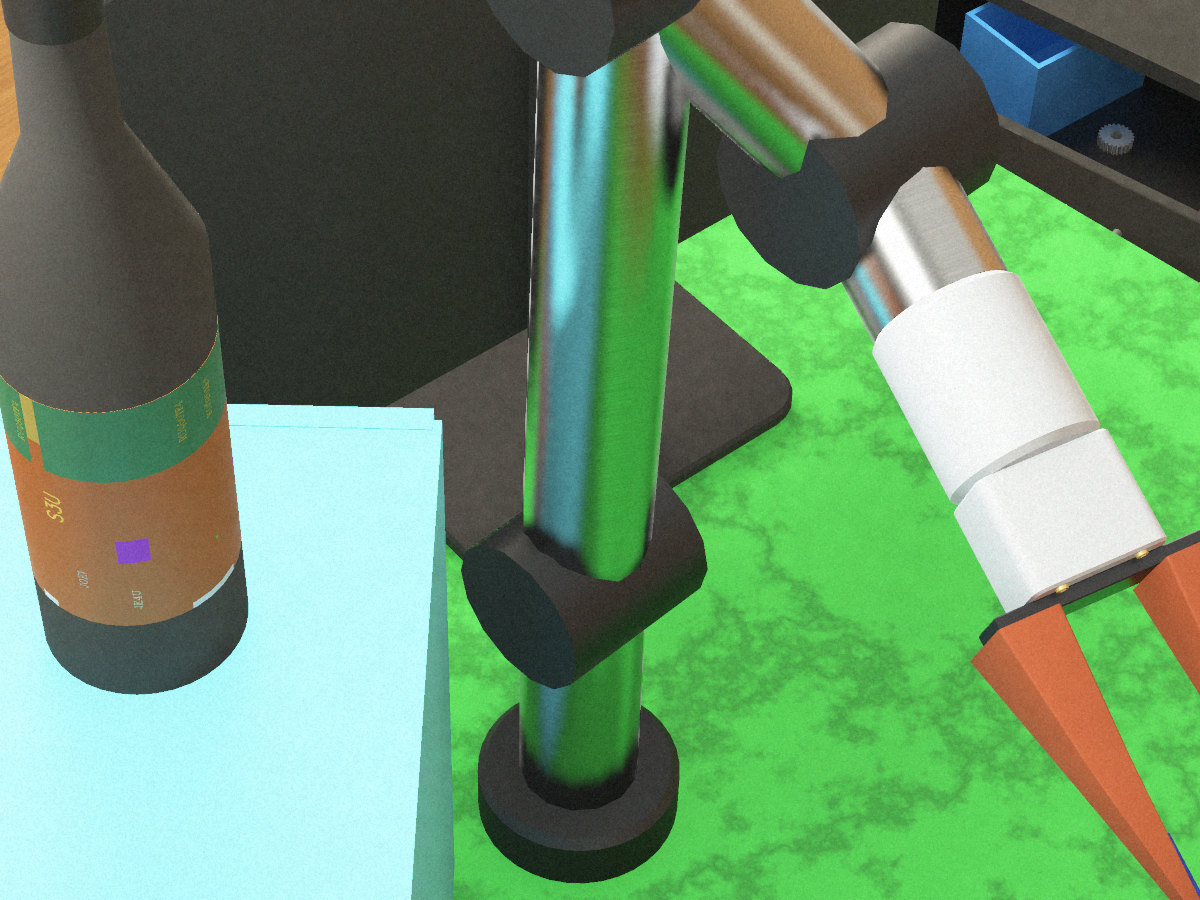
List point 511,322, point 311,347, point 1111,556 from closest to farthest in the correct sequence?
point 1111,556
point 311,347
point 511,322

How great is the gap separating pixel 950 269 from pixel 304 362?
17.21 inches

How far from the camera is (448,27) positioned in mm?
1298

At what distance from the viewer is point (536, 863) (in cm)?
133.9

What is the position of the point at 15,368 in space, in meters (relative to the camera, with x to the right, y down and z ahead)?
(-0.189, -0.026, 0.913)

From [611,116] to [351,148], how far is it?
319mm

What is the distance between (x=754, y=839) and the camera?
1.368 m

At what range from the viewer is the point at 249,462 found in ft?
3.626

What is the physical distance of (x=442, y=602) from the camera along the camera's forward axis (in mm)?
1162

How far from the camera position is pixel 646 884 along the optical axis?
1.349 m

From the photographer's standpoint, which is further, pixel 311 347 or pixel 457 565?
pixel 457 565

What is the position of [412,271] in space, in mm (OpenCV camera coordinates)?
(-92, -88, 1390)

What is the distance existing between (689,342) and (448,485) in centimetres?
17.1

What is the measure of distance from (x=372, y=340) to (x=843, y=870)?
13.69 inches

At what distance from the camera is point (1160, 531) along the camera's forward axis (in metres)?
1.022

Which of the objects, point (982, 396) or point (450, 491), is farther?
point (450, 491)

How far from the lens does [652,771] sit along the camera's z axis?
1351 millimetres

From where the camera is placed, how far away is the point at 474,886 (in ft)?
4.416

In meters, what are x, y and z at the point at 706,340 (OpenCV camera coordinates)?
(0.060, -0.061, 1.582)

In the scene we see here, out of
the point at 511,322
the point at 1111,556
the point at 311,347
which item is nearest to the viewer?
the point at 1111,556

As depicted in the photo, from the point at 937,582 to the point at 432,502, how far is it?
1.505 ft

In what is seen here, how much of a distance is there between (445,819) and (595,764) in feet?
0.320
